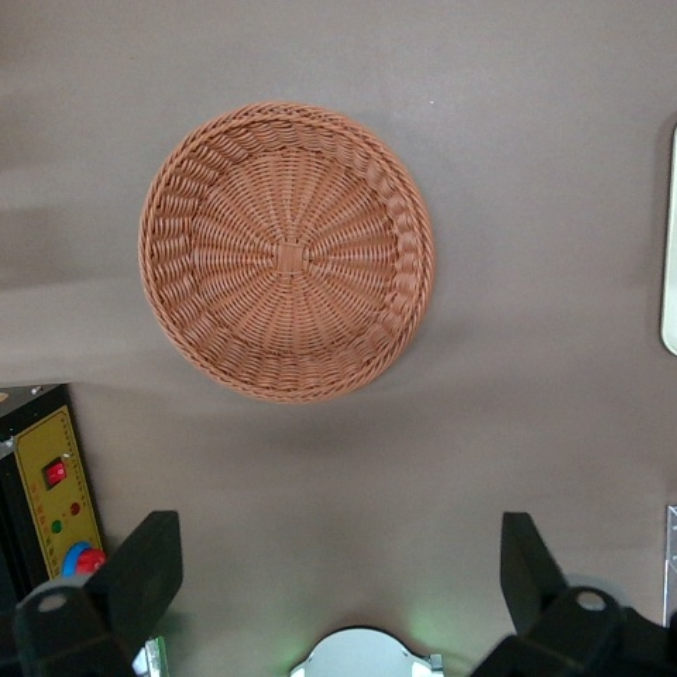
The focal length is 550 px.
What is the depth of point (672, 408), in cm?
62.5
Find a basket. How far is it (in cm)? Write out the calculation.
Pixel: (287, 243)
Opposite edges: (287, 103), (287, 401)
Size in the image = 401 − 103 = 298 px
Actual size ≈ 28.9 cm
Depth = focal length × actual size ÷ size in the image = 550 × 28.9 ÷ 298 = 53.3 cm
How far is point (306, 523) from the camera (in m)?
0.671
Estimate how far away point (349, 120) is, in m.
0.500
